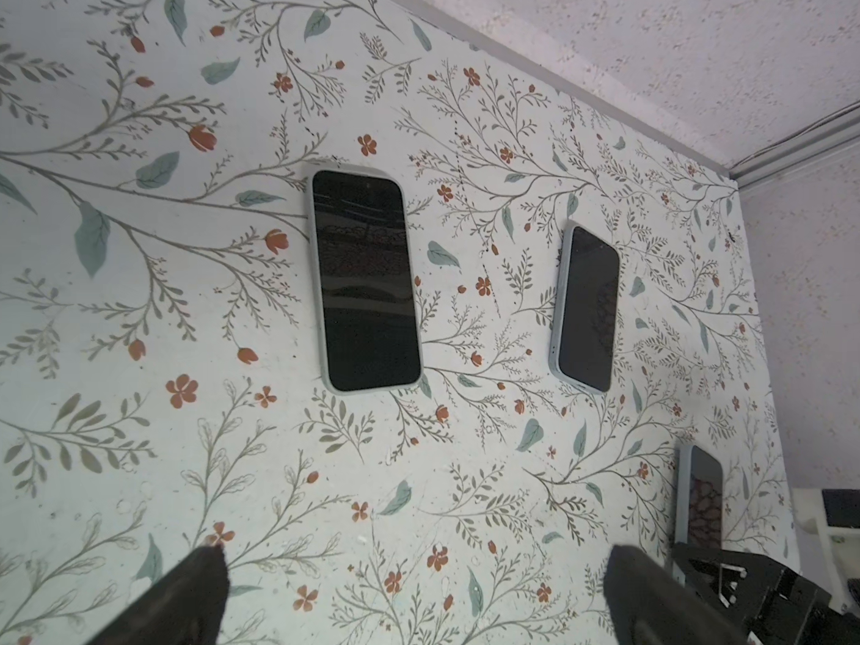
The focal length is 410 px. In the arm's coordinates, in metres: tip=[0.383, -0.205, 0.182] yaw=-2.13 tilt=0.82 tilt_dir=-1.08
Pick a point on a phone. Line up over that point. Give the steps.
Phone: pixel (372, 357)
Spot straight below the gripper: (272, 488)
Gap right in the image: about 0.059 m
Gap up in the image: about 0.078 m
Image right, in the arm's axes = (cos(yaw), sin(yaw)) = (cos(-2.13), sin(-2.13)) = (-0.531, -0.848)
Image up, in the arm's axes = (-sin(yaw), cos(yaw)) = (0.848, -0.531)
Move = gap right * image right + gap up * image up = 0.059 * (-0.531, -0.848) + 0.078 * (0.848, -0.531) = (0.035, -0.091) m
Target = tip + move = (0.383, -0.205) + (0.035, -0.091) = (0.418, -0.296) m
Length of the move = sqrt(0.035^2 + (-0.091)^2) = 0.097 m
Lined up before moving (within 0.02 m)? 0.097 >= 0.02, so no
